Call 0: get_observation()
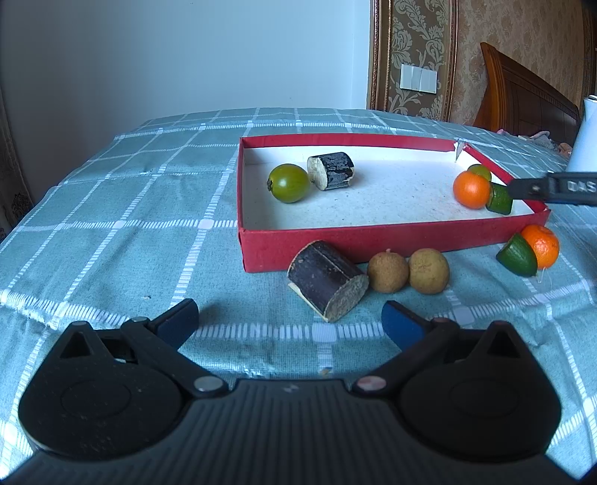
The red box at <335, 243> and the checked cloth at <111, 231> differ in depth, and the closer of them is the red box.
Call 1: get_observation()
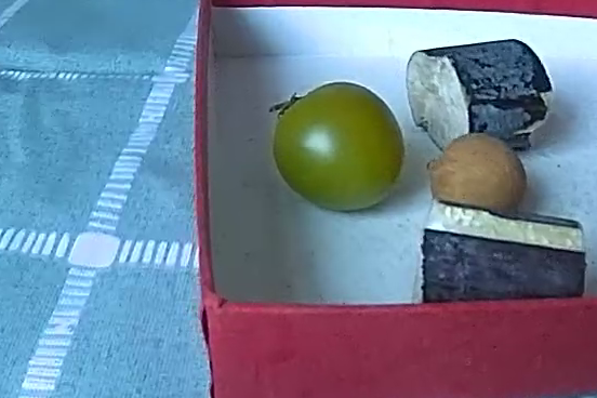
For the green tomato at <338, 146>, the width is 0.035 meters.
